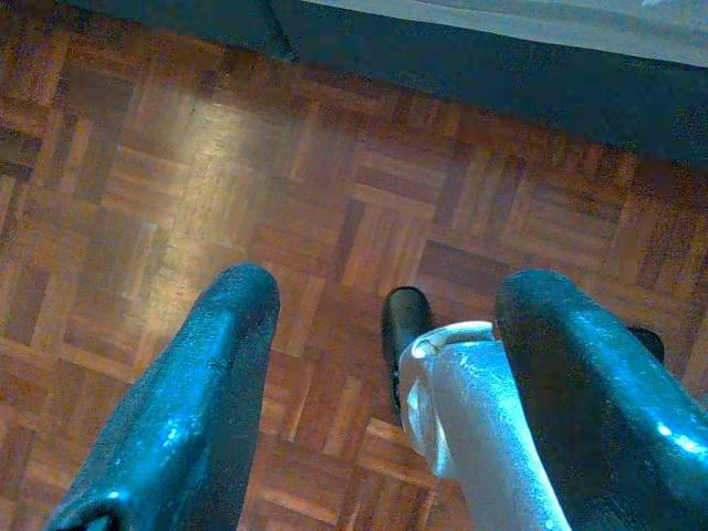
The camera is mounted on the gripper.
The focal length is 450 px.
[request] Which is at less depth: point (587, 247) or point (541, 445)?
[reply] point (541, 445)
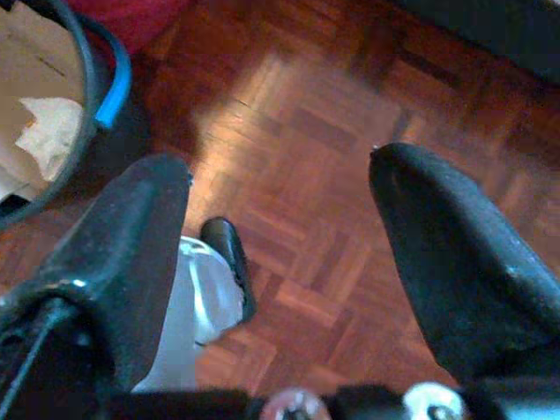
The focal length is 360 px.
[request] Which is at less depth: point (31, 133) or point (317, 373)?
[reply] point (31, 133)
